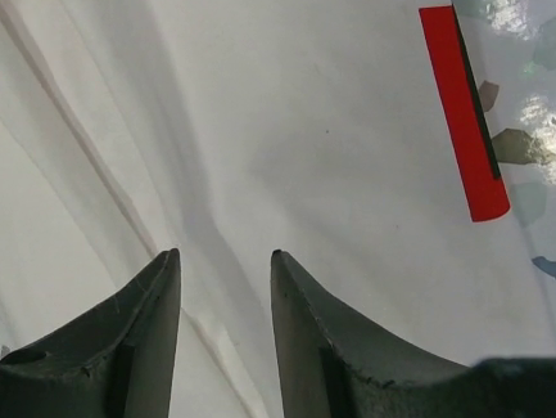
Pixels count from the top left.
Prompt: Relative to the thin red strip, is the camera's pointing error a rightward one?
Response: no

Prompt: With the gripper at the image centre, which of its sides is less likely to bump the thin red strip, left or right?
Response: left

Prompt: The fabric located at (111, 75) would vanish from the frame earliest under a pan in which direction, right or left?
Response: right

